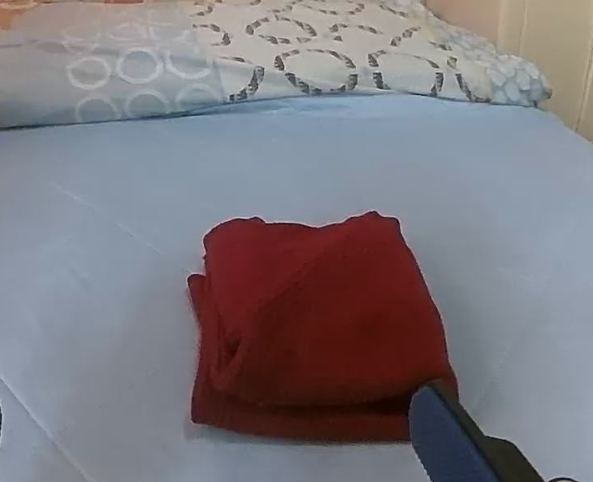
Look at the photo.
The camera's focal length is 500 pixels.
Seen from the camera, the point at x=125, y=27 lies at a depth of 1026 mm.
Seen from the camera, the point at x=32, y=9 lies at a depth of 1209 mm.
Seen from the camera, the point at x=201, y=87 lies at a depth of 944 mm.
